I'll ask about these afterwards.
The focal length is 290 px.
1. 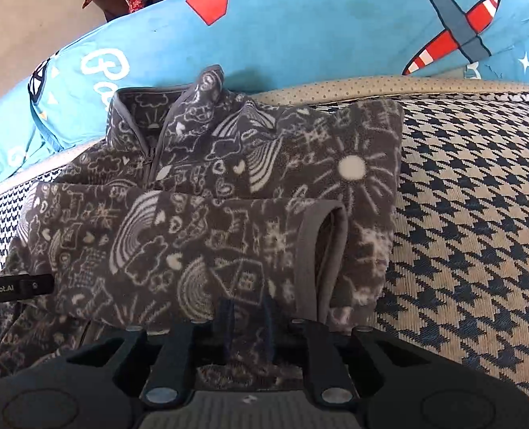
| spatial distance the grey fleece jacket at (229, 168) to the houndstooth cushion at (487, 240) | 0.196 meters |
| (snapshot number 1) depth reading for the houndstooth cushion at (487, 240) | 0.156 meters |
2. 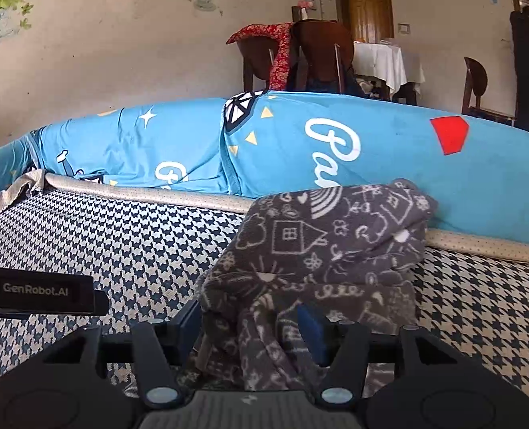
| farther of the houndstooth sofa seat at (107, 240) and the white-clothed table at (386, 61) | the white-clothed table |
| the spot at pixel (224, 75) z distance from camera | 1.776 meters |
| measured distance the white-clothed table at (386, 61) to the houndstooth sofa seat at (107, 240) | 1.784 meters |
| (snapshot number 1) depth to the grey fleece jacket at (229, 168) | 0.232 meters |
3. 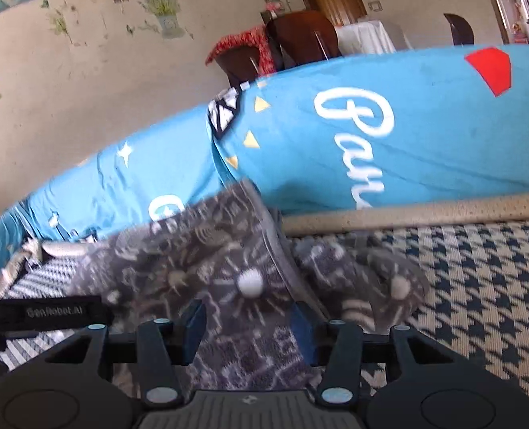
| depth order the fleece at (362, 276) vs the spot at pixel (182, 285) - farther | the spot at pixel (182, 285) |
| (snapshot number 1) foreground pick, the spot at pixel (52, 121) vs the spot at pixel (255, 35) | the spot at pixel (255, 35) |
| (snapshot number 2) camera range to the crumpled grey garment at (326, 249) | 0.259 meters |
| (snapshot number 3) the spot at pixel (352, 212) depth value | 0.316 meters |
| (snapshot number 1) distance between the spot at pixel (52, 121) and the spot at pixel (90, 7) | 1.613 meters |
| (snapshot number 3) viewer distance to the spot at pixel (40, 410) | 0.037 meters |
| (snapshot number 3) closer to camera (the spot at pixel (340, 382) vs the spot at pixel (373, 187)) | the spot at pixel (340, 382) |
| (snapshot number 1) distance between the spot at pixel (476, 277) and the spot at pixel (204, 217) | 0.185 meters |
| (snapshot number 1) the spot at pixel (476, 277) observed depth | 0.144 meters |
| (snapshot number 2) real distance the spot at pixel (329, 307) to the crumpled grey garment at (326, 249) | 0.059 meters |
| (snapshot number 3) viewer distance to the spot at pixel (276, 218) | 0.230 meters |
